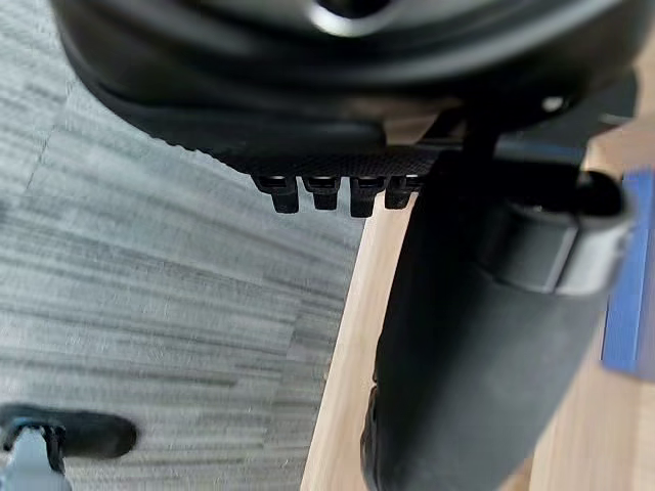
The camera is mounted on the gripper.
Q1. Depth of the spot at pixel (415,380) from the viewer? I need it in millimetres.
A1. Approximately 56 millimetres.

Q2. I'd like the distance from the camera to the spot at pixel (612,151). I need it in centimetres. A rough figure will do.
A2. About 43 centimetres.

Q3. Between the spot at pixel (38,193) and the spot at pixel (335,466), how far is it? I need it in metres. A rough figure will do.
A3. About 0.70 metres, straight-line.

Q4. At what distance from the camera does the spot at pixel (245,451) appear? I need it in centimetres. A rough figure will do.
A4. It's 61 centimetres away.

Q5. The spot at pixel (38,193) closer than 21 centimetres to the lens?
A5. no

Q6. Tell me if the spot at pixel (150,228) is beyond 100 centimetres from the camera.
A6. no

